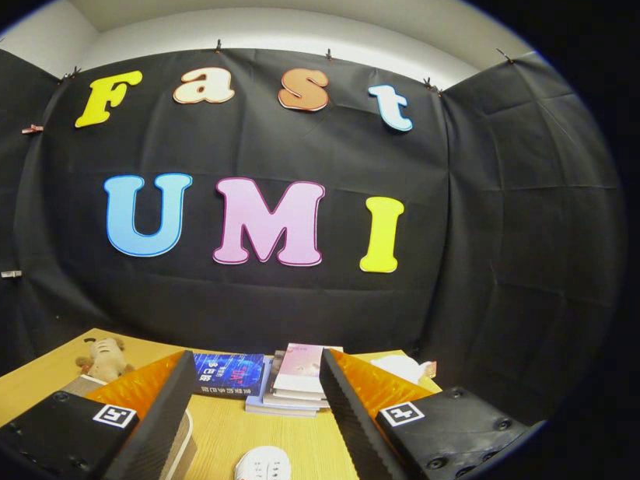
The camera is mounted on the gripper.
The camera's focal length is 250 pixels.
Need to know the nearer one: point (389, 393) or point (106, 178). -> point (389, 393)
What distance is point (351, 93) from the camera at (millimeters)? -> 873
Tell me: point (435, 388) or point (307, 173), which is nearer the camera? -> point (435, 388)
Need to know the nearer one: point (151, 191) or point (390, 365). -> point (390, 365)
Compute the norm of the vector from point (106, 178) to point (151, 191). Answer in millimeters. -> 205
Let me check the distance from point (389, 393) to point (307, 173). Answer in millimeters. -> 816
